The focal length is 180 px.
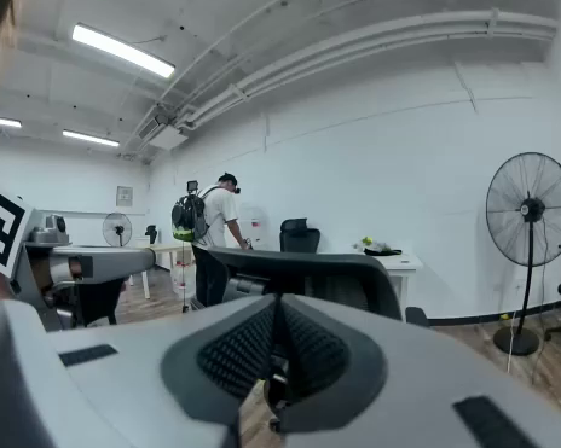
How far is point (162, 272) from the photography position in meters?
3.900

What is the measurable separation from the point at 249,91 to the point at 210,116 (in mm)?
885

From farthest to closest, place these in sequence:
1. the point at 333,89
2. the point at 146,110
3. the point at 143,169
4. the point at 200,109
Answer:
the point at 143,169 → the point at 146,110 → the point at 200,109 → the point at 333,89

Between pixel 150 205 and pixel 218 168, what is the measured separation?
3.086 metres

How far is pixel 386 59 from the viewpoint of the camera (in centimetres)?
147.0

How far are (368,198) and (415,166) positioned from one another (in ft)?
1.874

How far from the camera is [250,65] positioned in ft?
7.196

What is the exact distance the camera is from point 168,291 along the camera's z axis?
2.716 metres

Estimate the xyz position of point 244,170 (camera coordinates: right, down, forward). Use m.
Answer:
(-0.532, -0.782, 2.574)

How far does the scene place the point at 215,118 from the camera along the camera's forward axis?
118.30 inches

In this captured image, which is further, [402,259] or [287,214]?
[287,214]

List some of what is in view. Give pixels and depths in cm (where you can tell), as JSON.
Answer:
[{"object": "pedestal fan", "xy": [533, 208]}, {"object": "white table", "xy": [408, 261], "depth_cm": 115.6}, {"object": "backpack", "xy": [188, 216], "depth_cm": 161.3}]

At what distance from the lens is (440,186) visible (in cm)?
133.1

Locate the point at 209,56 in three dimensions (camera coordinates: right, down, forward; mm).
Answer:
(-1142, -2610, 2040)

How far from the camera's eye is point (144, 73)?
190.0cm

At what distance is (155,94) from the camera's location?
91.89 inches

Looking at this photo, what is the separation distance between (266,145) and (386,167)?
5.172 feet
